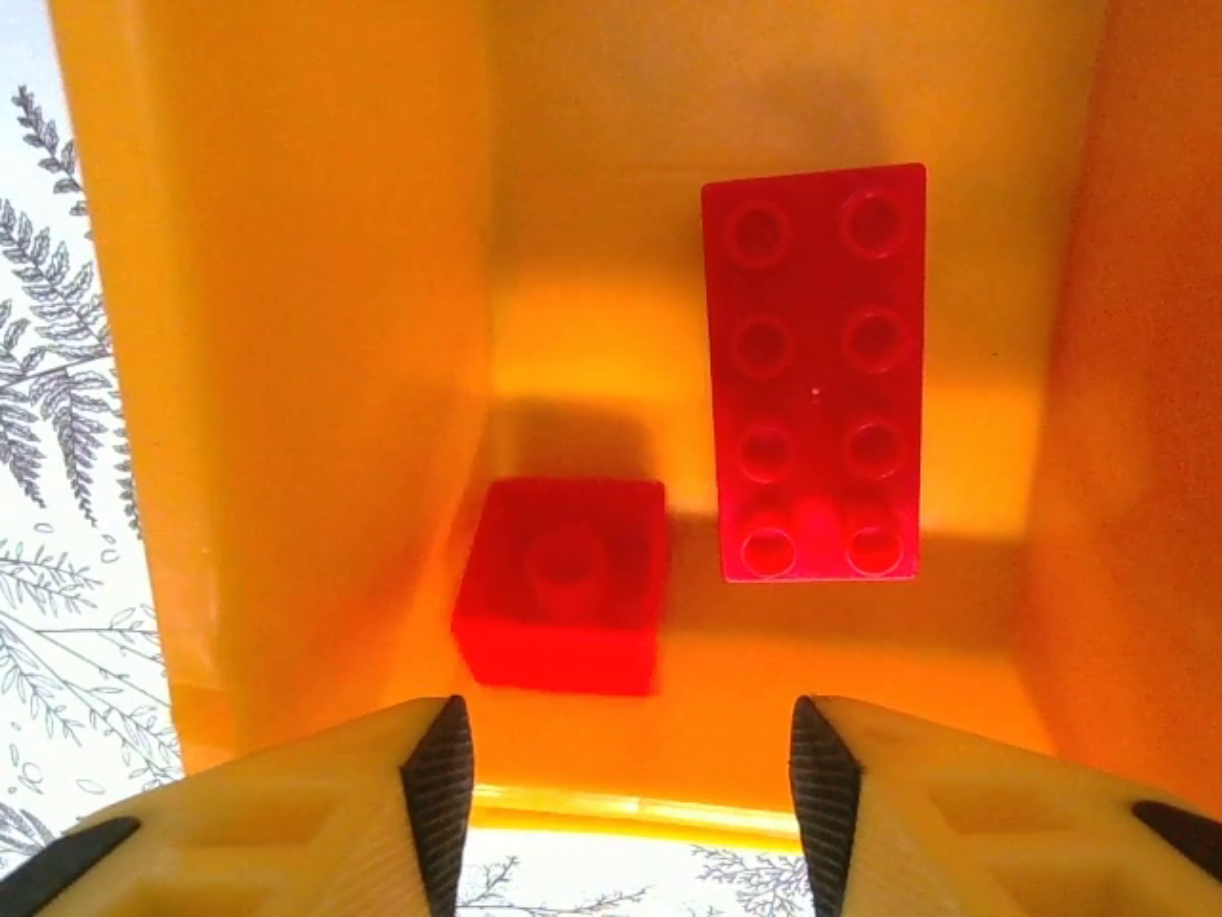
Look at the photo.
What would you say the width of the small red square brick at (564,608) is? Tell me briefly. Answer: Somewhere near 33 mm.
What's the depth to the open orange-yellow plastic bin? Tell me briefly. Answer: 78 mm from the camera.
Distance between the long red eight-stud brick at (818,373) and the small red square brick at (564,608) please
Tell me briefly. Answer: Roughly 54 mm.
